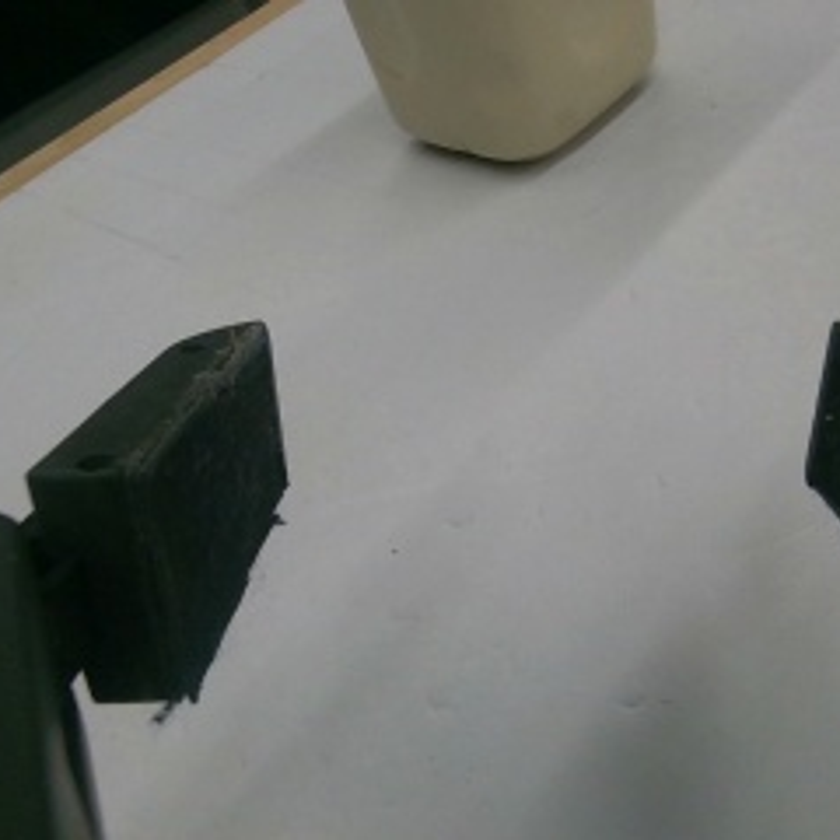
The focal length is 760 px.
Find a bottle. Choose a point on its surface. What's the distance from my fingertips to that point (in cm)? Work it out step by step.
Where the fingertips would meet: at (542, 388), depth ≈ 10.8 cm
Bottle: at (498, 71), depth ≈ 22.6 cm
Forward = object depth - fingertip depth = 22.6 - 10.8 = 11.8 cm
Right of the fingertips ≈ -0.8 cm
Down from the fingertips ≈ -10.0 cm
Straight-line distance = sqrt(forward^2 + right^2 + down^2) = sqrt(11.8^2 + (-0.8)^2 + (-10.0)^2) = 15.5 cm
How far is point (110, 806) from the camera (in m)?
0.144
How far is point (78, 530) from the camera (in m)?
0.073
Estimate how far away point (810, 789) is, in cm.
11.7
